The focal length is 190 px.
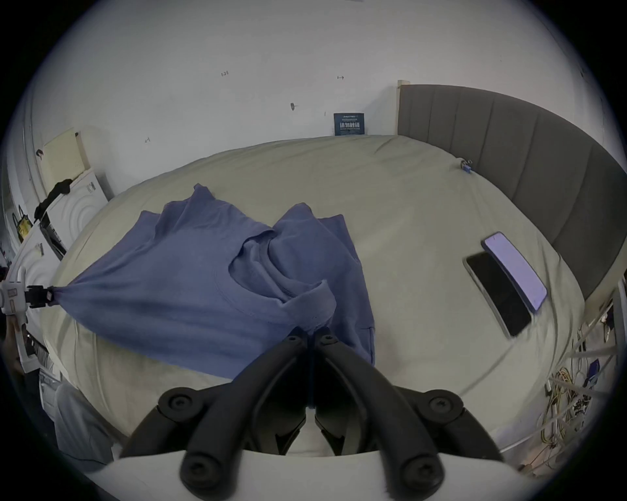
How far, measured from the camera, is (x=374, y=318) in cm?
18.4

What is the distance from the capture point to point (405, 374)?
137mm

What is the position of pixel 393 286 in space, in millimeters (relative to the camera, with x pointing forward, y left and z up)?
(209, -97, -44)

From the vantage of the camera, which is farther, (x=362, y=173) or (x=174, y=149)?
(x=174, y=149)

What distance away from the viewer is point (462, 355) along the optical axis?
13.5 centimetres

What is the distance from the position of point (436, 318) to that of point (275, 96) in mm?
1122

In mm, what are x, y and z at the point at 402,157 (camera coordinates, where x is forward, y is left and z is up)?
(482, -274, 288)

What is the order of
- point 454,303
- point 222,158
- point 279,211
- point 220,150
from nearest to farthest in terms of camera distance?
point 454,303, point 279,211, point 222,158, point 220,150

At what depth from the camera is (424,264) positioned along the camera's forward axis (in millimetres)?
224

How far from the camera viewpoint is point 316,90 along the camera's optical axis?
746 millimetres

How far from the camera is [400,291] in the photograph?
20.3 centimetres

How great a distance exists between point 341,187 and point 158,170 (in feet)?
4.288

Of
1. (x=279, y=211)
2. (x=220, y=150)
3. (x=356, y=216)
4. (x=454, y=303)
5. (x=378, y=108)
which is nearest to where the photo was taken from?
(x=454, y=303)

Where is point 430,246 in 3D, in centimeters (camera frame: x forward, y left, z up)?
(24.4, -17.5, 0.6)

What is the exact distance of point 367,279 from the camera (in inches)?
8.65

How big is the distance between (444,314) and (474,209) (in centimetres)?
27.6

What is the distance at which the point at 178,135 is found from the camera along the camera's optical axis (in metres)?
0.784

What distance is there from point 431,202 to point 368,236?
6.88 inches

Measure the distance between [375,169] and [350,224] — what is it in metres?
0.239

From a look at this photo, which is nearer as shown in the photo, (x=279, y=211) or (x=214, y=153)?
(x=279, y=211)

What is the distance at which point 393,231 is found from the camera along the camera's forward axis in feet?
0.893

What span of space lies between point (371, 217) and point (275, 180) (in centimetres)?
26.4

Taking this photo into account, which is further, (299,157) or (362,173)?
(299,157)
